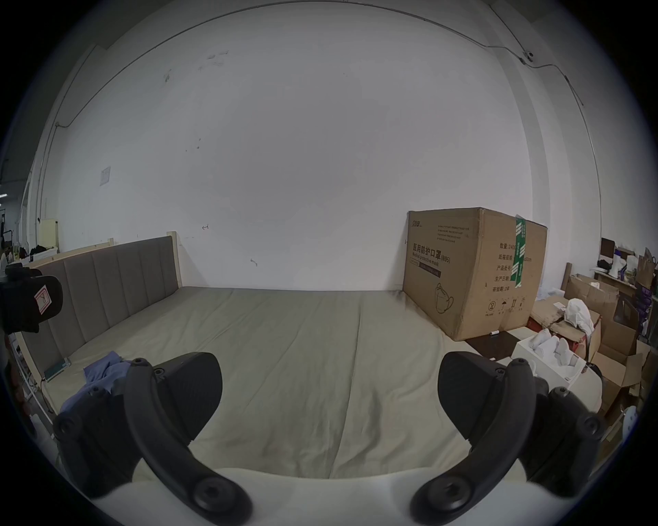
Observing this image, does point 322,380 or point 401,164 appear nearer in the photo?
point 322,380

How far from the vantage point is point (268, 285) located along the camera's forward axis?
1.148 meters

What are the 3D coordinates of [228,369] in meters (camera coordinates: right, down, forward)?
(-0.285, 0.302, 0.454)

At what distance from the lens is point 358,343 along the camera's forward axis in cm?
62.3

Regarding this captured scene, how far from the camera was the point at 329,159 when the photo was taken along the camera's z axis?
3.312 ft

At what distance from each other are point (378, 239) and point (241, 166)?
928 mm

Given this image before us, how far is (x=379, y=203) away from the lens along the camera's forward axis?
1.072 m

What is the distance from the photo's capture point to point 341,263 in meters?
1.139

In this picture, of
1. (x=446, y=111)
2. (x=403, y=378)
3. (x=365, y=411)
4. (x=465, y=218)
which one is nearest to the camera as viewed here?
(x=365, y=411)

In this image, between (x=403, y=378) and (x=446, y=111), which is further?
(x=446, y=111)

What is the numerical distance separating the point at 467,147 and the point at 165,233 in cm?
217.6

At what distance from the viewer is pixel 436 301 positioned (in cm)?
77.8

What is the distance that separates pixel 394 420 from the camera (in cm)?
31.6

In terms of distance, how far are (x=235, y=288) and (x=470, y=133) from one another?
75.26 inches

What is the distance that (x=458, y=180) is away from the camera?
3.321 feet

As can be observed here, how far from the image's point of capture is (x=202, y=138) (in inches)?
36.64

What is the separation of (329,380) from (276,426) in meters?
0.190

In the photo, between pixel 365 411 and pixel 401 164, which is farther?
pixel 401 164

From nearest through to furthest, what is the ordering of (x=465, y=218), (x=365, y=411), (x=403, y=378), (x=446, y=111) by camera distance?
(x=365, y=411), (x=403, y=378), (x=465, y=218), (x=446, y=111)

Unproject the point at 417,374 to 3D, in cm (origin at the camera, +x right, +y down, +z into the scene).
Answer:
(25.1, 31.4, 45.5)

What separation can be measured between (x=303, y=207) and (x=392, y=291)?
2.380 ft

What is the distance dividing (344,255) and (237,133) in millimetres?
1025

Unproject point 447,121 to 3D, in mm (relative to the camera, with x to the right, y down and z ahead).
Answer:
(796, -956, 921)
